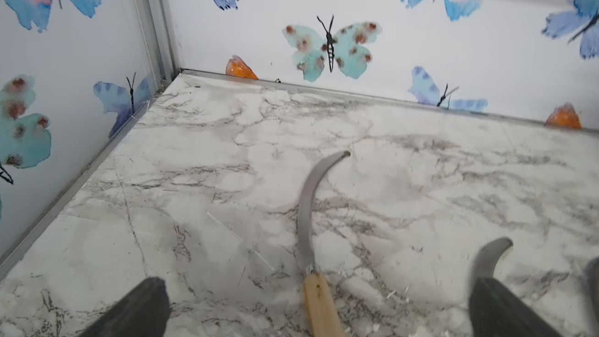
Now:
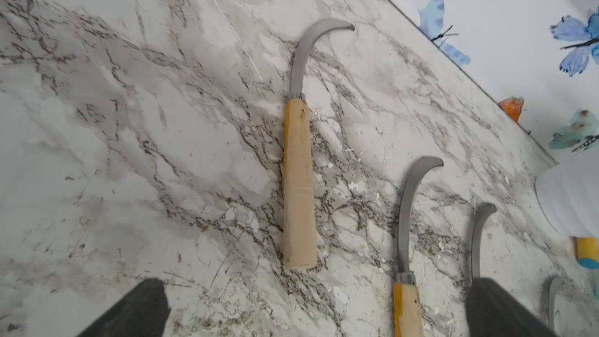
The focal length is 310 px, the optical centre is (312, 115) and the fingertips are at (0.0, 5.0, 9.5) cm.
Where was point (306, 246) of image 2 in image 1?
out of view
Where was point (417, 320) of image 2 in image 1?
out of view
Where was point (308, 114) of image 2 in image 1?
[329, 283]
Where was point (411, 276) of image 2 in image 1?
out of view
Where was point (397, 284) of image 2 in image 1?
out of view
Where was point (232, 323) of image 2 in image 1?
out of view
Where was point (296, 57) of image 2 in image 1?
[299, 223]
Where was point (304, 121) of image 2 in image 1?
[323, 299]
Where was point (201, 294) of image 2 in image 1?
out of view
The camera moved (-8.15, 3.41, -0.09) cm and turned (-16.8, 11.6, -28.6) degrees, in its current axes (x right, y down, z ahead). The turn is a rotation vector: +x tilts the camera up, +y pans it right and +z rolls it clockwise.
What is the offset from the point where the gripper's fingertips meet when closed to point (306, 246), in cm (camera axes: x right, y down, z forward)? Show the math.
In image 1: out of view, so can't triangulate
Estimated depth ≈ 21.3 cm
Right of the camera ≈ -0.4 cm
Down from the camera ≈ 8.4 cm
Offset = (right, down, depth) - fingertips = (-0.4, 8.4, 21.3) - (0.0, 5.0, 9.5) = (-0.4, 3.4, 11.8) cm
Would closing now pinch that exact spot? no
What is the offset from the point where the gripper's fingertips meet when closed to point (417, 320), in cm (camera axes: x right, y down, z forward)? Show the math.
In image 1: out of view, so can't triangulate
Estimated depth ≈ 24.0 cm
Right of the camera ≈ 8.1 cm
Down from the camera ≈ 14.9 cm
Offset = (right, down, depth) - fingertips = (8.1, 14.9, 24.0) - (0.0, 5.0, 9.5) = (8.1, 9.9, 14.5) cm
Would closing now pinch that exact spot? no
